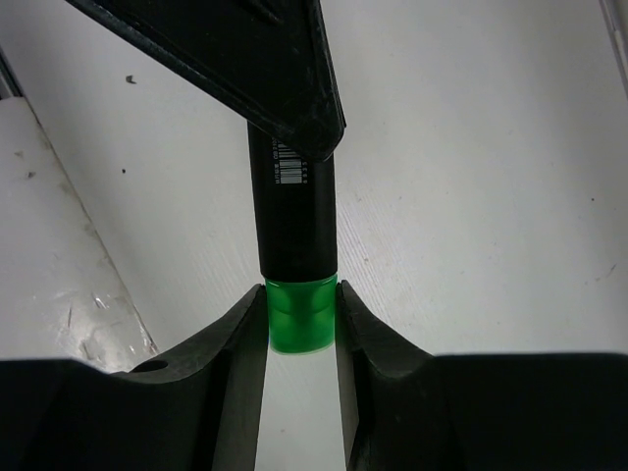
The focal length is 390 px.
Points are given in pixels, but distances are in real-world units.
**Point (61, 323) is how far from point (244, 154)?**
9.3 inches

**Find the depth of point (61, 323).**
14.0 inches

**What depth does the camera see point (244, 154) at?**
15.8 inches

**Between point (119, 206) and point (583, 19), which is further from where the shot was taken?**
Point (583, 19)

